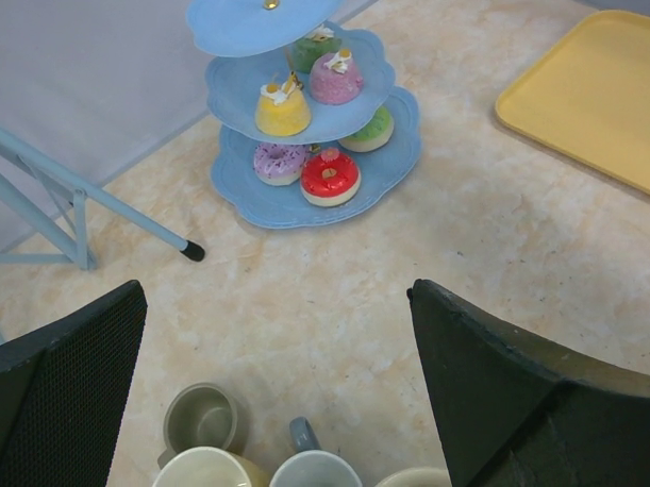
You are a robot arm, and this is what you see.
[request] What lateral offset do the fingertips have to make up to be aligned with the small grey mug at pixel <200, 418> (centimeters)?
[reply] Left: 7.2 centimeters
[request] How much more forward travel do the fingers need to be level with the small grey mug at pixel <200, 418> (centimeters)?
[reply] 6.1 centimeters
